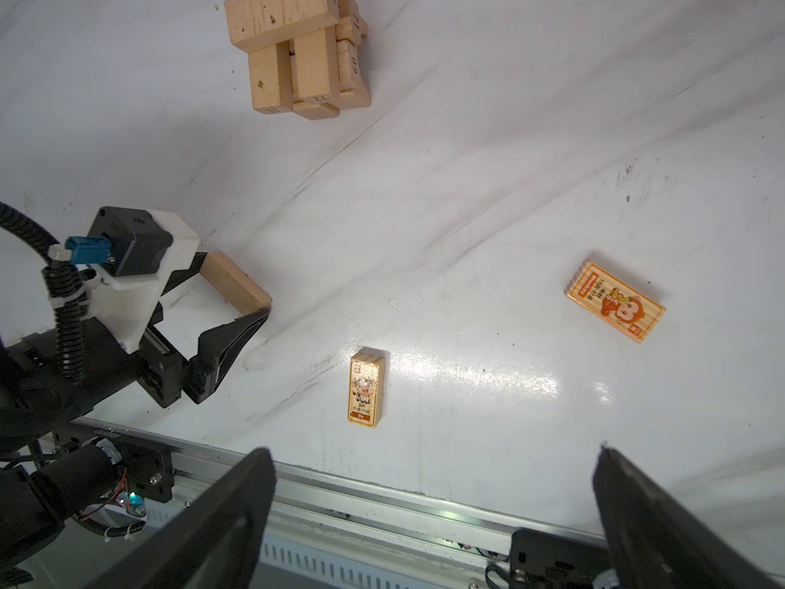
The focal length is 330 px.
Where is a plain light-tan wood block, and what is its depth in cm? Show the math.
Location: (265, 23)
Edge pixels: (228, 26), (329, 26)
Span in the image = 329 - 228 = 101 px
Real span ≈ 6.7 cm
Depth = focal length * real span / span in the image = 330 * 6.7 / 101 = 21.9 cm
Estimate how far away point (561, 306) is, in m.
0.259
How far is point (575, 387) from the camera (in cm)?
26.5
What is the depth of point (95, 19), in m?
0.336
